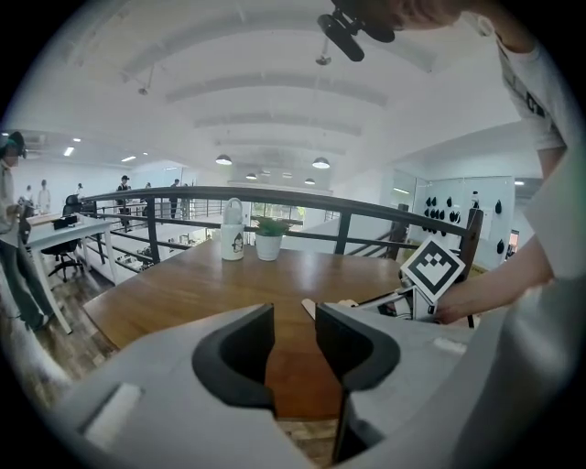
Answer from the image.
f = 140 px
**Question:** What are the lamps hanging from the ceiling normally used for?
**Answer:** They are normally used to light up the room.

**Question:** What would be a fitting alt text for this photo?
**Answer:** A wrist-camera view of open gripper jaws facing a brown table beside a railing in a bright, white-ceilinged indoor space.

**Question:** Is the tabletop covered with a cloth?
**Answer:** No, the tabletop is bare.

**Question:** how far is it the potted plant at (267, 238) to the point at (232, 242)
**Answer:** Around 122 millimetres

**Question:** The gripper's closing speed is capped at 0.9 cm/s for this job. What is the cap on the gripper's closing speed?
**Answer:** The closing speed is capped at 0.9 cm/s.

